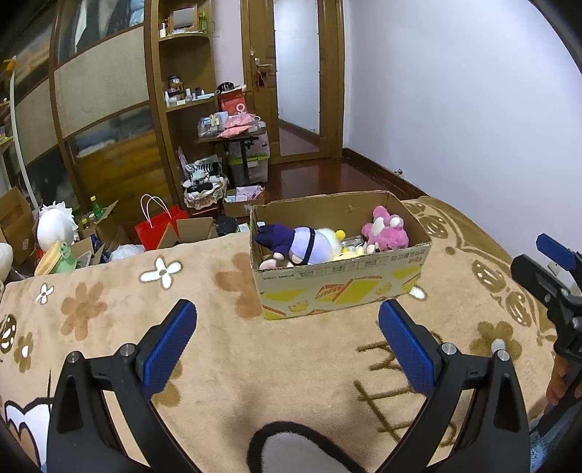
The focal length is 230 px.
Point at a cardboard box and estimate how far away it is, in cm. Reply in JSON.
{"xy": [295, 291], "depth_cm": 27.2}
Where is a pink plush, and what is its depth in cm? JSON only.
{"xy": [386, 234], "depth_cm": 29.7}
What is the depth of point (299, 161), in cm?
210.7
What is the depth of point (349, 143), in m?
2.04
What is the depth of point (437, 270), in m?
0.34
